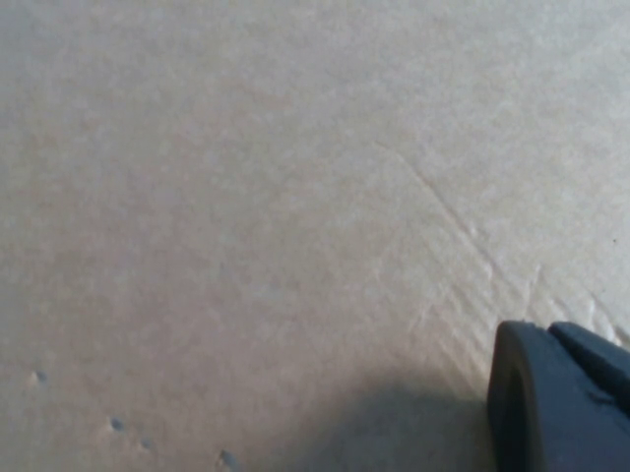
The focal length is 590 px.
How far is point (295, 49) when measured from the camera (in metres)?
0.16

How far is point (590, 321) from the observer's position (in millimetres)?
129

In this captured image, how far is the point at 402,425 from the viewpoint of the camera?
0.370 ft

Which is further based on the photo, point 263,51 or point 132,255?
point 263,51

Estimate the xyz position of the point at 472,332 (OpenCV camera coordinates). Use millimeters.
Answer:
(34, 19, 124)

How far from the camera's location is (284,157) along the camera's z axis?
5.45 inches

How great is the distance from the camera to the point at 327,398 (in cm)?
11.3

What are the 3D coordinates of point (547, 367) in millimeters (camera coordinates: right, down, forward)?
(38, 20, 96)

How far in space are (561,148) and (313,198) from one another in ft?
0.22

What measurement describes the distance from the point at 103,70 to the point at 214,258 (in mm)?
59

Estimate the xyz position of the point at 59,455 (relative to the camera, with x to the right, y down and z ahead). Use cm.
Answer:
(-4.2, 3.6, 10.2)

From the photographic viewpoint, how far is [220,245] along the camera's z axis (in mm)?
125

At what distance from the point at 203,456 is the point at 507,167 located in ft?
0.32

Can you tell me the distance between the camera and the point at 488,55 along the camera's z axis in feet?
0.54

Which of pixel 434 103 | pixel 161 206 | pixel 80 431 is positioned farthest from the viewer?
pixel 434 103

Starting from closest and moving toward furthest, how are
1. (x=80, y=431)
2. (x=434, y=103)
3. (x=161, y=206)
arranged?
(x=80, y=431), (x=161, y=206), (x=434, y=103)

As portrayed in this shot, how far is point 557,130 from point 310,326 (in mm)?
87

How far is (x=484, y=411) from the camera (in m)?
0.12

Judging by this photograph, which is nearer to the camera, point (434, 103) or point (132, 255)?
point (132, 255)

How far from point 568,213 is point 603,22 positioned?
76 millimetres

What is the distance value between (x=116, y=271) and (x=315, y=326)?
4.1 cm

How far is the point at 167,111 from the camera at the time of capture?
14.2 centimetres

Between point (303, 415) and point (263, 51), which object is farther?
point (263, 51)
